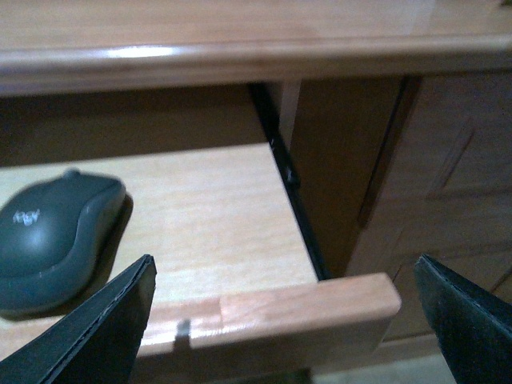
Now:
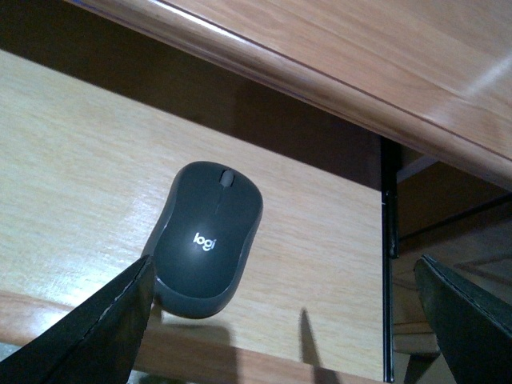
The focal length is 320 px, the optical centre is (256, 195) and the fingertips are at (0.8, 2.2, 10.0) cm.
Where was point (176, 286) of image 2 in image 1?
out of view
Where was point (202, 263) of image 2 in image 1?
[22, 237]
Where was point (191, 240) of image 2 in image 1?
[11, 222]
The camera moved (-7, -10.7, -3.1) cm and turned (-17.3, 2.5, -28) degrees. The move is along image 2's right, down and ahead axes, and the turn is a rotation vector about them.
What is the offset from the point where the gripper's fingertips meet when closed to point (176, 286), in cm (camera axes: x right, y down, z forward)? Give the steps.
Match in image 1: out of view, so can't triangulate
Depth ≈ 15.6 cm
Right of the camera = (x − centre x) × depth / focal length = (176 − 256) × 15.6 / 320 = -3.9 cm
Down from the camera = (y − centre y) × depth / focal length = (286 − 195) × 15.6 / 320 = 4.4 cm
From the fingertips = (right, down, depth) − fingertips = (-3.9, 4.4, 15.6) − (0.8, 2.2, 10.0) = (-4.7, 2.2, 5.6) cm
Between the fingers? no
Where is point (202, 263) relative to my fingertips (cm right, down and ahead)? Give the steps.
Match in image 1: (22, 237)
Lens distortion: small
With the camera's turn undone = (22, 237) rotated by (17.3, -2.5, 28) degrees = (18, 12)
Disparity in y = 12 − 263 = -251 px
Pixels from centre = 12 − 195 = -183 px
Depth = (focal length × move down − pixels from centre × move ahead) / disparity = (320 × (-10.7) − (-183) × (-3.1)) / (-251) = (-3424 − 567.3) / (-251) = -3991.3 / (-251) = 15.9 cm
Right of the camera = (x − centre x) × depth / focal length = (202 − 256) × 15.9 / 320 = -2.7 cm
Down from the camera = (y − centre y) × depth / focal length = (263 − 195) × 15.9 / 320 = 3.4 cm
From the fingertips = (right, down, depth) − fingertips = (-2.7, 3.4, 15.9) − (0.8, 2.2, 10.0) = (-3.5, 1.2, 5.9) cm
Between the fingers? no
